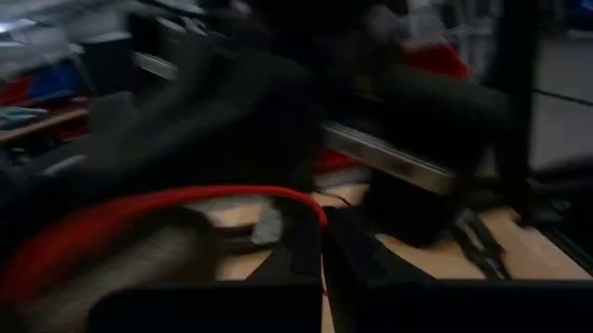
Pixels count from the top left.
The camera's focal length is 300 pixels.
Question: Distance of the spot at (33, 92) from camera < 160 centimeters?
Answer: no

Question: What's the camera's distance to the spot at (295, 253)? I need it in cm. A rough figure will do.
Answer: 7 centimeters

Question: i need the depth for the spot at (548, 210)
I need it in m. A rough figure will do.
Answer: 0.45 meters

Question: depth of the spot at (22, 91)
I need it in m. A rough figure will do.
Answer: 3.60 meters

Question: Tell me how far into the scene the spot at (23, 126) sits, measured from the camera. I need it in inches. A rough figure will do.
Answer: 119 inches

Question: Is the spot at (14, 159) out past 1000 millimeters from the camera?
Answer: yes

